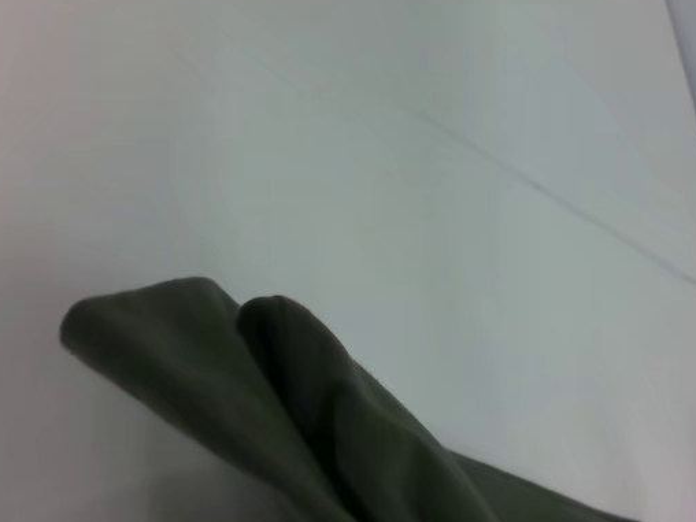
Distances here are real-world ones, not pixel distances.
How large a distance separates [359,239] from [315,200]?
0.115 feet

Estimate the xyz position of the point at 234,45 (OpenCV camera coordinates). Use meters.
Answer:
(-0.057, -0.109, 0.420)

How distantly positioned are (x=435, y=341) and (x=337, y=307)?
7.9cm

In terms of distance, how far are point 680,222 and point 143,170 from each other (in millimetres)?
659

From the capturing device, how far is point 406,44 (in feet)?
1.82

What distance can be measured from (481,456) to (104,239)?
25.0cm

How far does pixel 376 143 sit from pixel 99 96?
18.8cm

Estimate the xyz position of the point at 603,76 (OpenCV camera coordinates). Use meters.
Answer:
(0.248, -0.181, 0.824)

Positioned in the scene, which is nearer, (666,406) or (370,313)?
(370,313)

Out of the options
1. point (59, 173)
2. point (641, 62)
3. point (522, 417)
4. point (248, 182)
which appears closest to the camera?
point (59, 173)

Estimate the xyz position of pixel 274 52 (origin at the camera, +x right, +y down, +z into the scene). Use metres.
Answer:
(-0.039, -0.111, 0.444)

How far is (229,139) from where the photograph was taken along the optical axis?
0.40 metres

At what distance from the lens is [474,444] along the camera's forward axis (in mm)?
465

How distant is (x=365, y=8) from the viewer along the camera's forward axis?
20.86 inches

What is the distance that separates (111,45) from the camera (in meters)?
0.36

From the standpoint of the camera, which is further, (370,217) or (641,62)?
(641,62)

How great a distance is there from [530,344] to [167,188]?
0.944ft

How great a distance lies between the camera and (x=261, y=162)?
16.01 inches

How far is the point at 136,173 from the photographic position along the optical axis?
346 mm

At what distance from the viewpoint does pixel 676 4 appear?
1.07 m

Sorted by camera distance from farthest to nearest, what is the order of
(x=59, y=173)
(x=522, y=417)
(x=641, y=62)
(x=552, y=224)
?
1. (x=641, y=62)
2. (x=552, y=224)
3. (x=522, y=417)
4. (x=59, y=173)

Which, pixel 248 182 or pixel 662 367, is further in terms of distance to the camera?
pixel 662 367

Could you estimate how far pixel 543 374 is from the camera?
1.799 feet
